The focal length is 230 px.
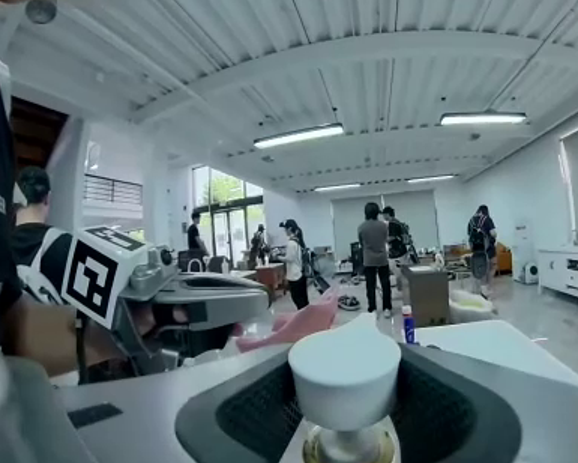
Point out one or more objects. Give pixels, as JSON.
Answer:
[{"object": "bottle", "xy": [344, 436]}]

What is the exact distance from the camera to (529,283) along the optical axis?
266.0 centimetres

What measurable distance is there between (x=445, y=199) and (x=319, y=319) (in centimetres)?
498.1

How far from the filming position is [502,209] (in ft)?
12.148

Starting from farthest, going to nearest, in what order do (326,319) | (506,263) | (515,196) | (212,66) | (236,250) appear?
(236,250) → (506,263) → (515,196) → (212,66) → (326,319)

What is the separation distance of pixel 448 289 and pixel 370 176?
3316mm

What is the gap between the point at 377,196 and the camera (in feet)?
16.779

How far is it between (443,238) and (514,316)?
310.5cm

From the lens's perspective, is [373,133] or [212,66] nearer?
[212,66]

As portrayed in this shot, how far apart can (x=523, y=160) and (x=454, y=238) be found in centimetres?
247.0

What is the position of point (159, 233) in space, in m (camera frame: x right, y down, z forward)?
(-1.544, 0.027, 2.673)

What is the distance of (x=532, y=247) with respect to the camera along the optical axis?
2.729 meters

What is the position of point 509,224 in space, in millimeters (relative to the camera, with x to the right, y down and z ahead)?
(4843, -152, 3488)

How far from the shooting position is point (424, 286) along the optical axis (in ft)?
7.284

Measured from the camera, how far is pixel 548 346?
109.1 cm

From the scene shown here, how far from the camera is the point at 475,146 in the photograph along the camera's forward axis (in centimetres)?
334.6

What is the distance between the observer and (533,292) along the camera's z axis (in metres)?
2.277

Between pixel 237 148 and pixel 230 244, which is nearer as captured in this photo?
pixel 237 148
